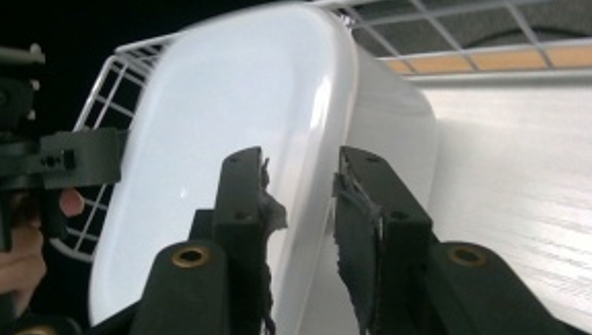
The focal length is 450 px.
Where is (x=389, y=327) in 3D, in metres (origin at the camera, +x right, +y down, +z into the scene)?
(0.017, 0.029, 0.082)

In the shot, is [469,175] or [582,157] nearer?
[582,157]

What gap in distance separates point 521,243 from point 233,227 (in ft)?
0.963

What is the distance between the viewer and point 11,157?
0.601ft

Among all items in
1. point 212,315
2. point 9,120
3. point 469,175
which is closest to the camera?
point 212,315

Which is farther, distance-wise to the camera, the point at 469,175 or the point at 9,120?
the point at 469,175

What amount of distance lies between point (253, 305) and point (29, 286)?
0.211 meters

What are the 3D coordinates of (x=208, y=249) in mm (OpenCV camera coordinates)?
(-14, 13, 72)

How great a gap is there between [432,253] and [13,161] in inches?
7.07

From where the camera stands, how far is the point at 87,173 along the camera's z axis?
0.178 m

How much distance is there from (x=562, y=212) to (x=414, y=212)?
27.4cm

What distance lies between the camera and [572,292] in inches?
11.28

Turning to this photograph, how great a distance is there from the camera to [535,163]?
0.329m

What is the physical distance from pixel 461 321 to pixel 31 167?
7.11 inches

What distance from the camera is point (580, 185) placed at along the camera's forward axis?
30.6cm

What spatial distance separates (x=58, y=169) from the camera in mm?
179

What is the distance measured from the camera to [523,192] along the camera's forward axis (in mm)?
327

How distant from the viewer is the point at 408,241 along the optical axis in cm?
7.8

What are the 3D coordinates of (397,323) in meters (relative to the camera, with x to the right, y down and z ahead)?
(0.018, 0.028, 0.082)

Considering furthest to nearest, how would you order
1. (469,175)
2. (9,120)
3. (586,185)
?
(469,175) > (586,185) > (9,120)

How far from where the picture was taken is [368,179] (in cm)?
9.4

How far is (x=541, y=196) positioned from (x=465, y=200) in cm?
5.0
